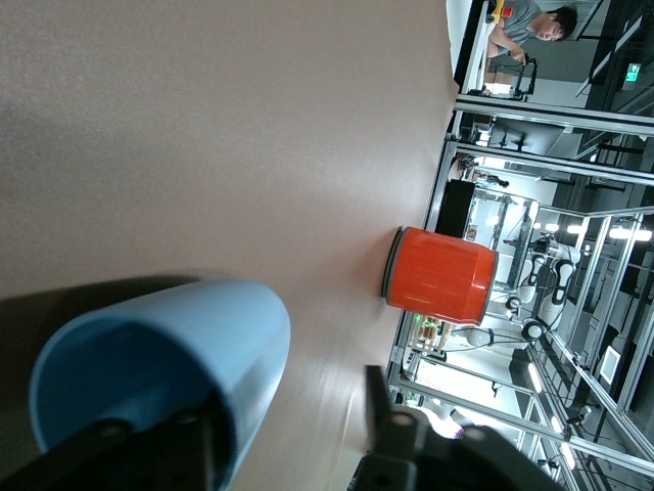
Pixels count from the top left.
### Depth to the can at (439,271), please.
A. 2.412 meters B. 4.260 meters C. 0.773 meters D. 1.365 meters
C. 0.773 meters

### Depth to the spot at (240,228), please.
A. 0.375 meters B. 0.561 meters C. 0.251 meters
C. 0.251 meters

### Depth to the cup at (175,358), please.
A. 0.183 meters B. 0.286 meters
A. 0.183 meters

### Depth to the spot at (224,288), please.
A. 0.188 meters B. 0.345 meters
A. 0.188 meters

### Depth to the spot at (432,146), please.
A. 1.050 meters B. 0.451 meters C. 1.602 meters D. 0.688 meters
A. 1.050 meters

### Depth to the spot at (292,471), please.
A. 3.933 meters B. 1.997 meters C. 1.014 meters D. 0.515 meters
D. 0.515 meters

